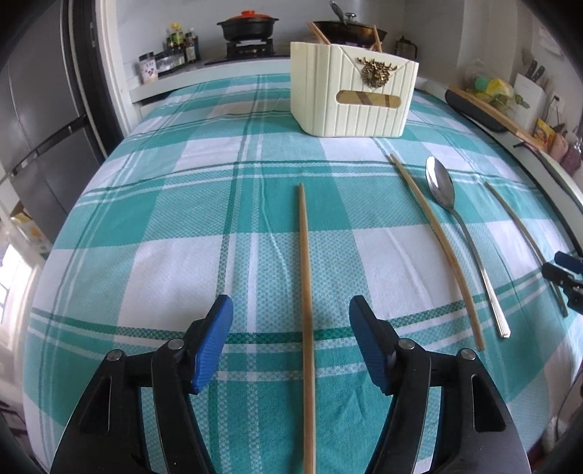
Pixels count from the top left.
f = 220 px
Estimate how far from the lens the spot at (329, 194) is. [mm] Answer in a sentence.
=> The estimated depth of the spot at (329, 194) from the camera is 198 mm.
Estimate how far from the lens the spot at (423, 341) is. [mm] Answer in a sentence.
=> The estimated depth of the spot at (423, 341) from the camera is 115 mm.
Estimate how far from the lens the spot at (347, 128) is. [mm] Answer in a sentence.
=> The estimated depth of the spot at (347, 128) from the camera is 263 mm.
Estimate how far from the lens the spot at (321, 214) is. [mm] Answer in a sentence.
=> The estimated depth of the spot at (321, 214) from the camera is 182 mm.
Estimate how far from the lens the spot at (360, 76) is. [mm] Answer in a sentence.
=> The estimated depth of the spot at (360, 76) from the camera is 204 mm.
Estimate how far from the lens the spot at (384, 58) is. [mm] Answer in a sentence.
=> The estimated depth of the spot at (384, 58) from the camera is 184 mm.
